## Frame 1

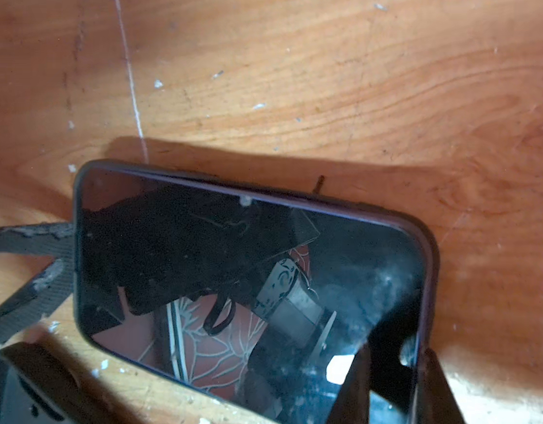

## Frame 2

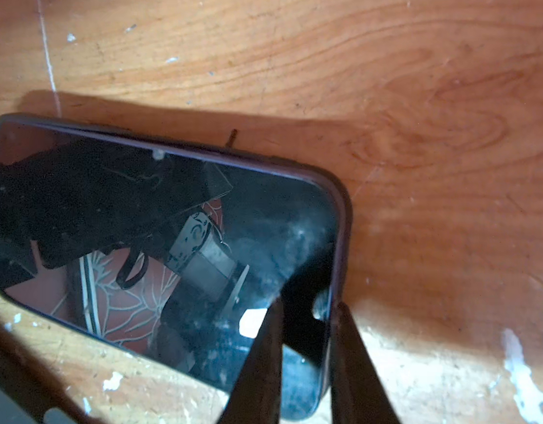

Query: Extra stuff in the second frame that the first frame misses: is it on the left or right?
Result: right
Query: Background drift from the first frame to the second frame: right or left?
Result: left
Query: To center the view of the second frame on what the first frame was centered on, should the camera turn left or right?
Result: left
